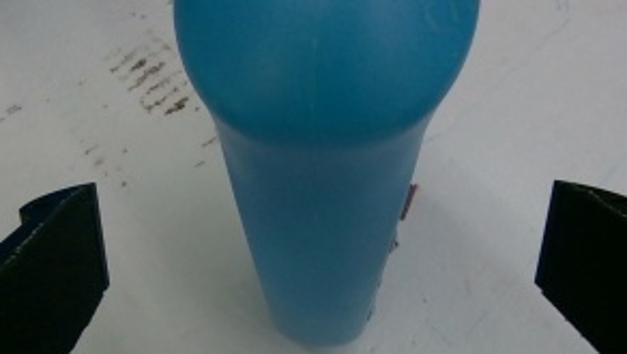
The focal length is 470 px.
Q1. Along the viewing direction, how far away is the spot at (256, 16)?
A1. 6.5 centimetres

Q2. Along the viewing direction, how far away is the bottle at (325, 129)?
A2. 6.9 centimetres

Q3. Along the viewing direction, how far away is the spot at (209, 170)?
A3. 24.5 centimetres

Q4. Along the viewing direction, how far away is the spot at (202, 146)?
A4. 25.3 centimetres

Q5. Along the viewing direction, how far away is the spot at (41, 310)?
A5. 7.1 centimetres

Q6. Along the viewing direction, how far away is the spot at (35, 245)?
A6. 6.9 centimetres

